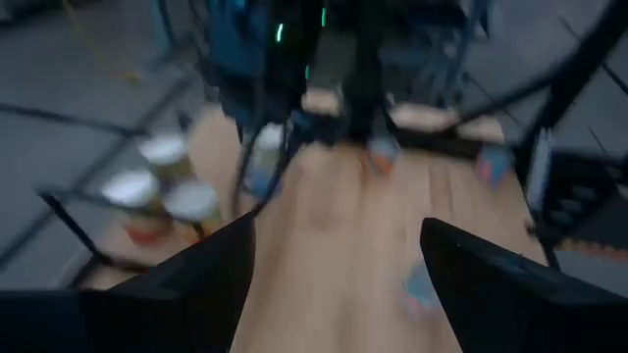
Estimate the real-world distance between the surface at (183,26) and the surface at (601,139). Give it in meters. 3.69m
Is the surface at (529,182) nearer than 0.3m to the camera or not? Answer yes or no. No
Estimate the distance from the camera to the surface at (601,139). Give it in meters. 2.26m
I want to know how far the surface at (22,22) is from the camera. Give it in meters. 3.08m
what depth is the surface at (168,126) at
Give it in meters. 2.12m
the depth at the surface at (177,116)? Give it in meters. 2.21m
